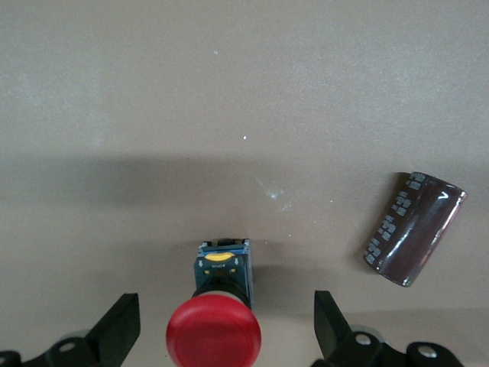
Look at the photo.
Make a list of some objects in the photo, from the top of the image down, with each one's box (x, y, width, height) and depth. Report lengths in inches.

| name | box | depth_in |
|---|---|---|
| dark brown cylindrical capacitor | [364, 172, 103, 115] | 6.4 |
| red emergency stop button | [167, 294, 94, 73] | 4.5 |

